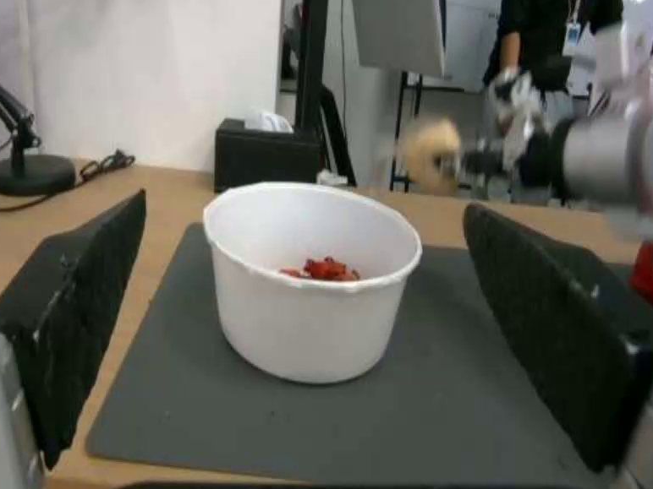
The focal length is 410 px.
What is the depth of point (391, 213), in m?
0.484
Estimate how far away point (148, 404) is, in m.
0.355
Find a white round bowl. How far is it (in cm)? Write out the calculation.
Location: (304, 330)
Edge pixels: (212, 250), (396, 312)
Size in the image = sqrt((396 - 212)**2 + (312 - 250)**2) = 194 px
True size ~ 17.9 cm
Distance from the camera = focal length * true size / size in the image = 410 * 17.9 / 194 = 37.8 cm
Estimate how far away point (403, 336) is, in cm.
45.9
